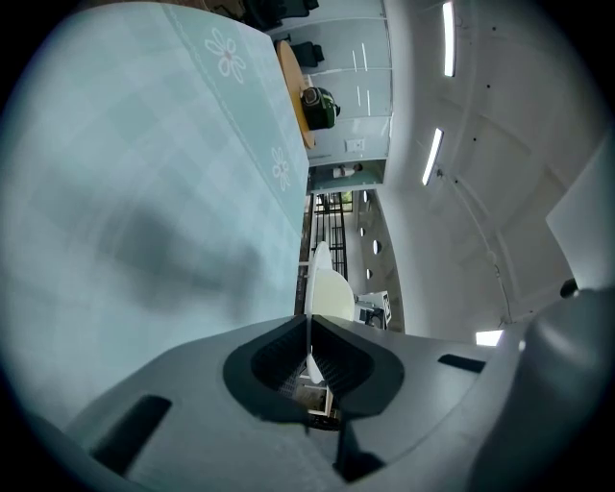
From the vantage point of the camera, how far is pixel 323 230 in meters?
4.139

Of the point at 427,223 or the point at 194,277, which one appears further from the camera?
the point at 427,223

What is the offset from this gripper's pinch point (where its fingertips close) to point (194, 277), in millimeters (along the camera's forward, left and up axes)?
(50, 155, 11)

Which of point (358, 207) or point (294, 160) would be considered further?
point (358, 207)

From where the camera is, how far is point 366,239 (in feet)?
14.672

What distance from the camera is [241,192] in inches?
10.32

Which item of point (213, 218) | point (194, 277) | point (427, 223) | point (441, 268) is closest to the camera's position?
point (194, 277)

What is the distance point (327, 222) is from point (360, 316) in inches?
164.98

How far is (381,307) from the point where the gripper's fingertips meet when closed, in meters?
0.203

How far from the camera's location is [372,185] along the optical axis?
397.5cm

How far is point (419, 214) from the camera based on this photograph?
127.68 inches

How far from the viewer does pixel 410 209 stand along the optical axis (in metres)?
3.373

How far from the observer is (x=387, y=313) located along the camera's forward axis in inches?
10.03

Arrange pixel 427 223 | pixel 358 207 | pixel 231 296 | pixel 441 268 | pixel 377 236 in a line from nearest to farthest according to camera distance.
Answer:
1. pixel 231 296
2. pixel 441 268
3. pixel 427 223
4. pixel 377 236
5. pixel 358 207

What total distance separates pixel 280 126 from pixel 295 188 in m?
0.255

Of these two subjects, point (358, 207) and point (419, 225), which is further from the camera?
point (358, 207)

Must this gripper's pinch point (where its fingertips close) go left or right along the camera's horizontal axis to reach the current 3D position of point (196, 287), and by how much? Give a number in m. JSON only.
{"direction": "left", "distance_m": 0.154}

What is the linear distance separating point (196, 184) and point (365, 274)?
4.637 metres

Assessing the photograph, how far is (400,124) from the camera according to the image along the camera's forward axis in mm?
2409

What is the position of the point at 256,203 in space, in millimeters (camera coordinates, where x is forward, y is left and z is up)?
(312, 115, 94)

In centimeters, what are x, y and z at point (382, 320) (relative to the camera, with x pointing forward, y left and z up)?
(23.7, -14.3, -14.3)

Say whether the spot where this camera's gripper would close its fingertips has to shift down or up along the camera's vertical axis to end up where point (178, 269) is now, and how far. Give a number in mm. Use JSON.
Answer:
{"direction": "up", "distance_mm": 24}

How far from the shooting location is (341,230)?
162.06 inches

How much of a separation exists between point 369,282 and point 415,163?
12.083ft

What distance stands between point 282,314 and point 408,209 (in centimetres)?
426.2

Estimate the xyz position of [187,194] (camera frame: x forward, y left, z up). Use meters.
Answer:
(0.151, 0.154, 0.065)

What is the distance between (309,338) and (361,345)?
1.94 inches
